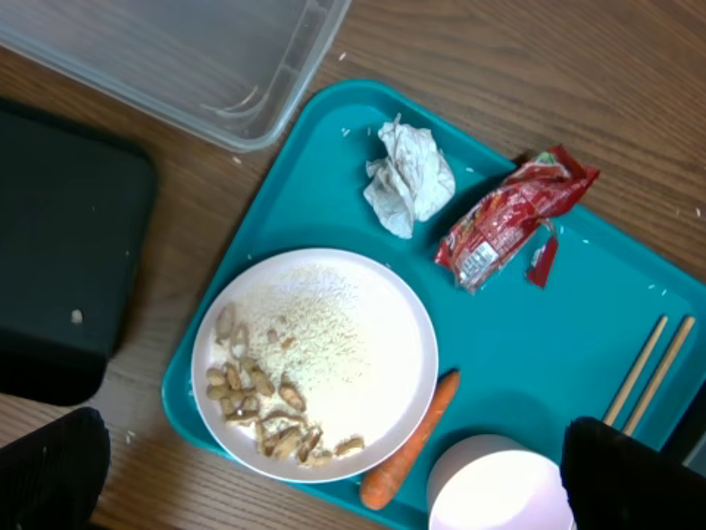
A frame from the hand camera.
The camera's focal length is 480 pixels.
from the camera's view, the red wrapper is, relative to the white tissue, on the right.
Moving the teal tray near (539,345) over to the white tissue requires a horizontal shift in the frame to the left.
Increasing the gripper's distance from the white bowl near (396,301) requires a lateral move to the left.
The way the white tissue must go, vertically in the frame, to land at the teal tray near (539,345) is down.
